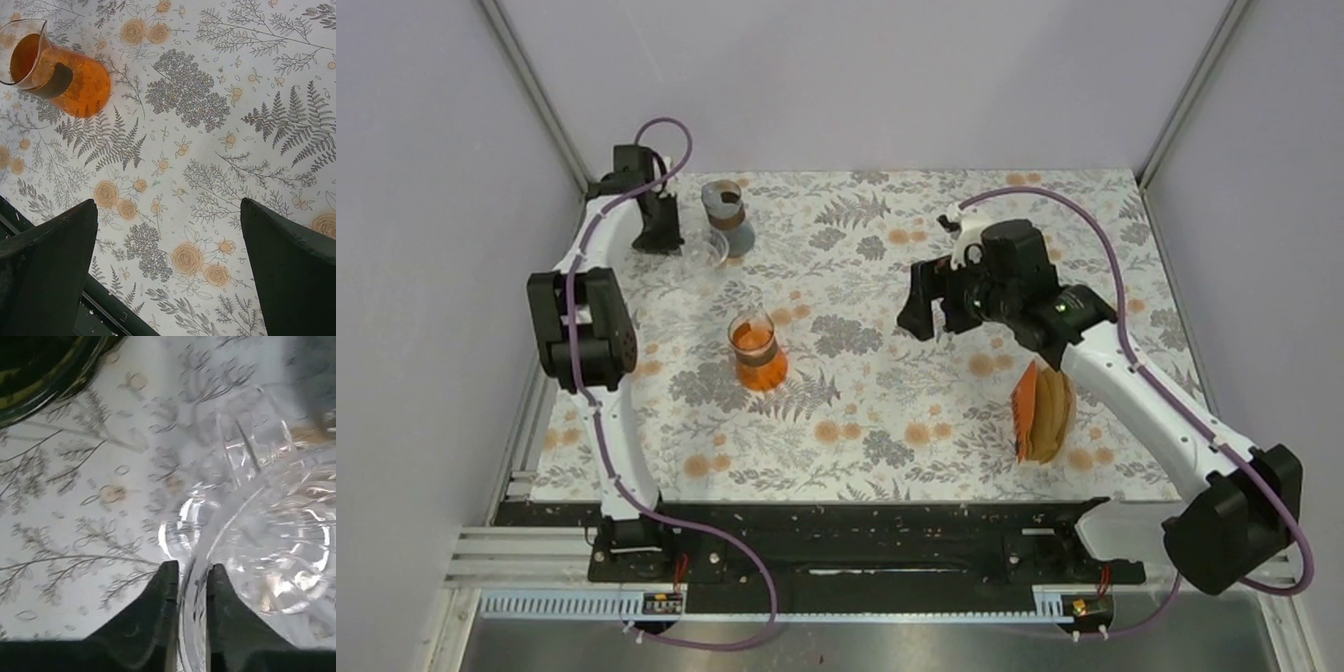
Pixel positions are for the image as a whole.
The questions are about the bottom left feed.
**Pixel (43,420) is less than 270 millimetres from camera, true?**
yep

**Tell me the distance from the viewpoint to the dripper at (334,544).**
The dripper at (334,544) sits about 200 millimetres away.

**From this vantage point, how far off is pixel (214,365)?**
Roughly 190 millimetres from the viewpoint.

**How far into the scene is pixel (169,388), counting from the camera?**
The camera is 194 millimetres from pixel (169,388).

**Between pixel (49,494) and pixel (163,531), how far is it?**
Just about 58 millimetres.

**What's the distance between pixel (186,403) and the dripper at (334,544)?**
Roughly 99 millimetres in a straight line.

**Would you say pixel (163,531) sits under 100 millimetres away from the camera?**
nope

